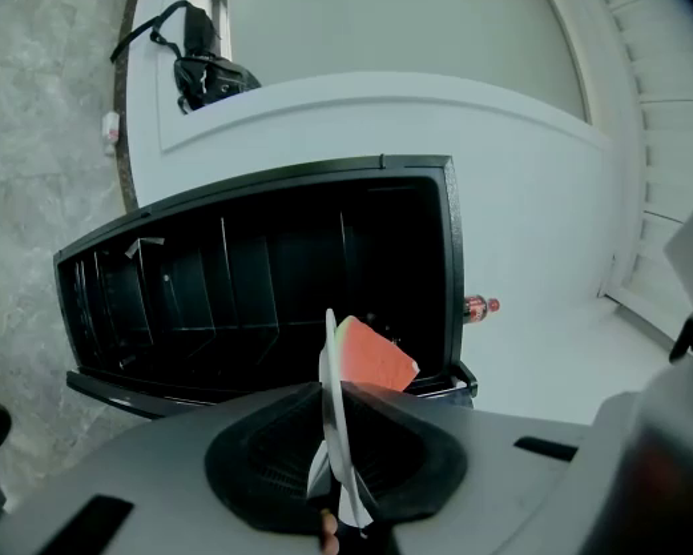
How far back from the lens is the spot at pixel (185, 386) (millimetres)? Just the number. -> 312
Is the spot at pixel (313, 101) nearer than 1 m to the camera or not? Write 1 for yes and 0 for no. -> 1
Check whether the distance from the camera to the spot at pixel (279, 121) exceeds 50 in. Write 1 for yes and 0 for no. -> 0
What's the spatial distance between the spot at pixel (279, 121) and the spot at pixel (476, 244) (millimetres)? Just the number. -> 801
